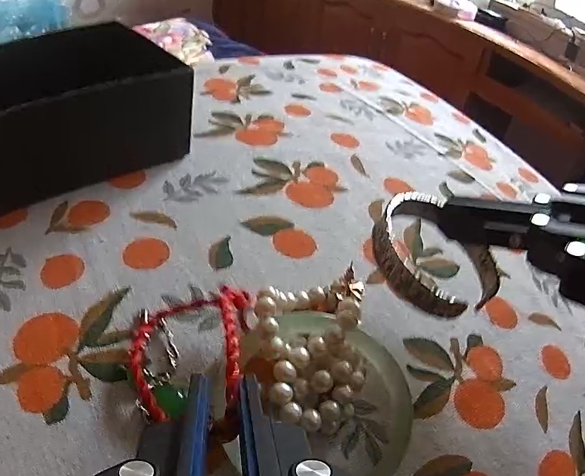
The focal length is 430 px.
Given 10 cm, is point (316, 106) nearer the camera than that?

No

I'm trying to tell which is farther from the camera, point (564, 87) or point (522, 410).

I'd go with point (564, 87).

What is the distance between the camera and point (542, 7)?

The camera is 129 cm from point (542, 7).

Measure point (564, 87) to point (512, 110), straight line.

Roughly 19 cm in a straight line.

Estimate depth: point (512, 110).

Around 114 cm.

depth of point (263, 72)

Maybe 37 cm.

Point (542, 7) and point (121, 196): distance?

Roughly 175 cm in a straight line.

